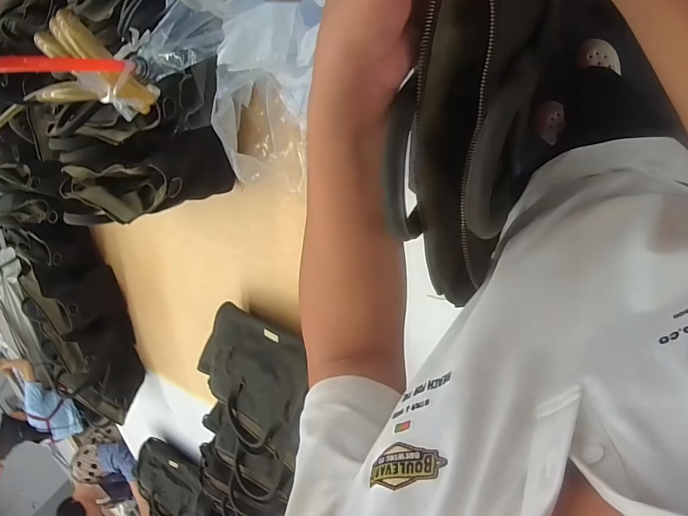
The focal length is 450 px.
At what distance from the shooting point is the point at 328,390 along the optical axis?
1.066 feet

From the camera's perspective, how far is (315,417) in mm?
311

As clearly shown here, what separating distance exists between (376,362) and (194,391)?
782 millimetres

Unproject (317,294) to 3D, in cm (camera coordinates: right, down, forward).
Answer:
(-2.1, 2.8, 33.5)

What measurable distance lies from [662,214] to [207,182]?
56.0 centimetres

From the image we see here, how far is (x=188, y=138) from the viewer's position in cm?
57.5

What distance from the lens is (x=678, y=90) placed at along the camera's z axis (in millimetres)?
210

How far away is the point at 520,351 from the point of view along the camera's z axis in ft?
0.804

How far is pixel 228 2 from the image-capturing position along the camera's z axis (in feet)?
1.212

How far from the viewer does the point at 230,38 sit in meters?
0.395

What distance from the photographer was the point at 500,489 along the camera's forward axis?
18.6 cm

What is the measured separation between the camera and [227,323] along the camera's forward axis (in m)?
0.744

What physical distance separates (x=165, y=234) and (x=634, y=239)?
2.457 ft

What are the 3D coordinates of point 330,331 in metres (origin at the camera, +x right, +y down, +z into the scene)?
(-0.012, 0.056, 0.339)

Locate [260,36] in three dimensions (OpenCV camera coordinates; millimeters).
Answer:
(-95, -216, 404)
